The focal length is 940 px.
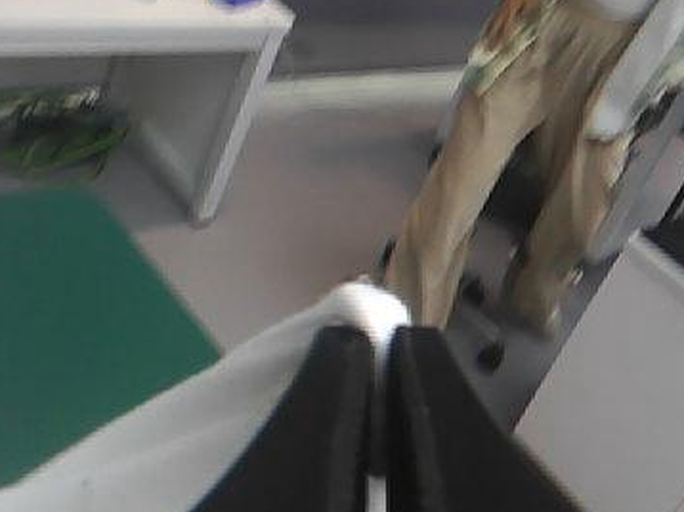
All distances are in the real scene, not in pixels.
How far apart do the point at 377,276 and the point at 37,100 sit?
1073 mm

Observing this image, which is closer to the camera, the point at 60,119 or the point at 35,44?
the point at 35,44

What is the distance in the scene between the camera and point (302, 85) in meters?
3.491

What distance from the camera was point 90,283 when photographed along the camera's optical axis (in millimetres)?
968

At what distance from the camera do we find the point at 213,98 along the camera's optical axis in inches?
92.19

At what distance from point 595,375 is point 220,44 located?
3.492ft

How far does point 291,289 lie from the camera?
8.087ft

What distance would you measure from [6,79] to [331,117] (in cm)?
118.3

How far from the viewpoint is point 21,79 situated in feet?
8.543

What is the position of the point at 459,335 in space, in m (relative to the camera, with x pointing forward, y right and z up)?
(2.511, 0.309, -0.206)

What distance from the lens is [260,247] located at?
8.420 ft

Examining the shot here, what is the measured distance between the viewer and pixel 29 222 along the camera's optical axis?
3.316 feet

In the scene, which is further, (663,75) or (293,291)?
(293,291)

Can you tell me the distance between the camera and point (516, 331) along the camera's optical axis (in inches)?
102.98

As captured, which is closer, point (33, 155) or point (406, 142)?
point (33, 155)

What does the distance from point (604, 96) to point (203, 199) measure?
1073mm

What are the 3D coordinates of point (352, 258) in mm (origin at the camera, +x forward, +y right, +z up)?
(2700, 30, -7)

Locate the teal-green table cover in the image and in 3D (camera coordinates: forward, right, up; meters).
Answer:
(6, 306), at (0.899, -0.310, -0.045)
